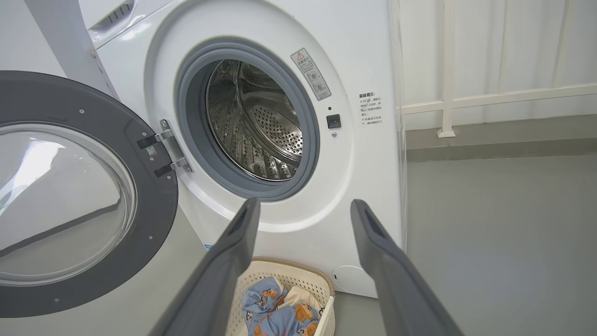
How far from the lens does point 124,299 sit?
2.454 feet

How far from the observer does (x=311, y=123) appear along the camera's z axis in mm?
388

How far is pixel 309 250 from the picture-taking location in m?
0.534

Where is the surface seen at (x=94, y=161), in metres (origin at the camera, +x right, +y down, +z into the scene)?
(-0.387, -0.015, 0.424)

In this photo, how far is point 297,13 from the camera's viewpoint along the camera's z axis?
0.984 feet

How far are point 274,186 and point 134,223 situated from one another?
32.2 cm

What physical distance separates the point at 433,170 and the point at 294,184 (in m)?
0.811

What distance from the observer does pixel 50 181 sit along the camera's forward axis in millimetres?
396

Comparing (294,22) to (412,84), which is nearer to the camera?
(294,22)

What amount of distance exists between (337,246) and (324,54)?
0.376 m

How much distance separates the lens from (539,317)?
42.5cm

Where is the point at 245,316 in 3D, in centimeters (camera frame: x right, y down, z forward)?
(-12.0, 34.1, 52.2)

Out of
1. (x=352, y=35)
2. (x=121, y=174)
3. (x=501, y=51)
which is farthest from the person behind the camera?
(x=501, y=51)

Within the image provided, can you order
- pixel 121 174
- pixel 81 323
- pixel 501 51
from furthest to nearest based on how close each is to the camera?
pixel 501 51
pixel 81 323
pixel 121 174

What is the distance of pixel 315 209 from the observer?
488 millimetres

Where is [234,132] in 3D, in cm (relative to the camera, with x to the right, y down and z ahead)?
(-21.1, -12.2, 76.6)

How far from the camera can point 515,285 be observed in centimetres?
49.5

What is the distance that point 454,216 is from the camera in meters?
0.730

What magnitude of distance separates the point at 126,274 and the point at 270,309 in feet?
1.131

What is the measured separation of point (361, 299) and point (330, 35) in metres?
0.577

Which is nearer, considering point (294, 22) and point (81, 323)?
point (294, 22)

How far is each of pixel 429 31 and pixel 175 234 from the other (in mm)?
1385

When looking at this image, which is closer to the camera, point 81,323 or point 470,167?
point 81,323
